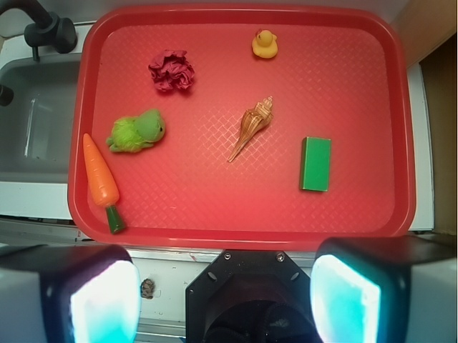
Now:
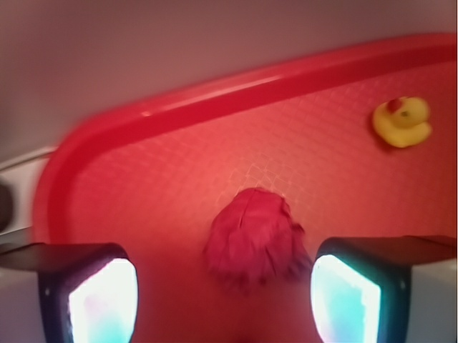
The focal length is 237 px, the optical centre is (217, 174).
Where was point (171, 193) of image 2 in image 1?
[142, 49]
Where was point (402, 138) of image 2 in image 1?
[261, 51]
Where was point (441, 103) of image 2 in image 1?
[299, 45]
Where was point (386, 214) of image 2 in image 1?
[238, 86]
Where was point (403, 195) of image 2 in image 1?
[251, 81]
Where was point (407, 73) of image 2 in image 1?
[285, 26]
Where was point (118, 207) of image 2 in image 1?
[117, 49]
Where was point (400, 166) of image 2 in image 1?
[256, 67]
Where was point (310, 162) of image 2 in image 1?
[211, 53]
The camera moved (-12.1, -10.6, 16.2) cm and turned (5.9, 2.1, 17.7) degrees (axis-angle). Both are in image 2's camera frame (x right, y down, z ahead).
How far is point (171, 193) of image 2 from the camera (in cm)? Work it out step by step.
Match in image 1: (142, 49)
Lens distortion: small
Corrected for the turn = (142, 49) rotated by (-5.9, -2.1, -17.7) degrees = (106, 105)
Parallax in y = 105 − 193 = -88 px
Pixels from centre = 105 − 174 = -69 px
Depth = (focal length × move down − pixels from centre × move ahead) / parallax = (237 × (-10.6) − (-69) × 16.2) / (-88) = (-2512.2 − (-1117.8)) / (-88) = -1394.4 / (-88) = 15.8 cm
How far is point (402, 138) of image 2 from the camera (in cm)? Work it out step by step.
Match in image 1: (261, 51)
Lens distortion: too large to triangulate
Depth ≈ 14.2 cm
